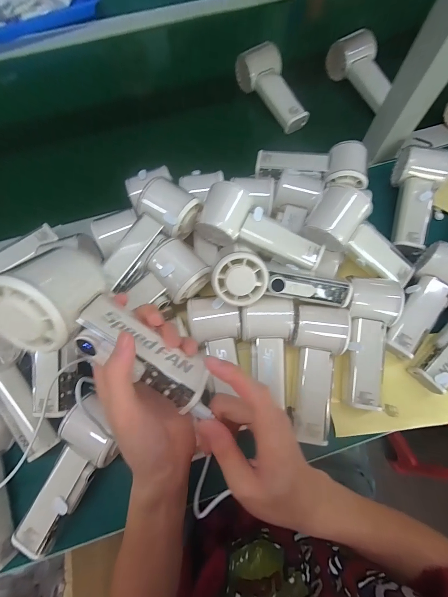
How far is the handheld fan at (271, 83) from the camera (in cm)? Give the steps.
Edges: (250, 49), (289, 134)
Actual size ≈ 15.3 cm
Apparent size = sqrt((289 - 250)^2 + (134 - 49)^2) = 94 px
Focal length ≈ 290 px
Distance from the camera = focal length * actual size / apparent size = 290 * 15.3 / 94 = 47.2 cm
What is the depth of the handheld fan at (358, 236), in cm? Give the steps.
Edges: (309, 214), (414, 271)
Actual size ≈ 14.5 cm
Apparent size = sqrt((414 - 309)^2 + (271 - 214)^2) = 119 px
Distance from the camera = focal length * actual size / apparent size = 290 * 14.5 / 119 = 35.3 cm
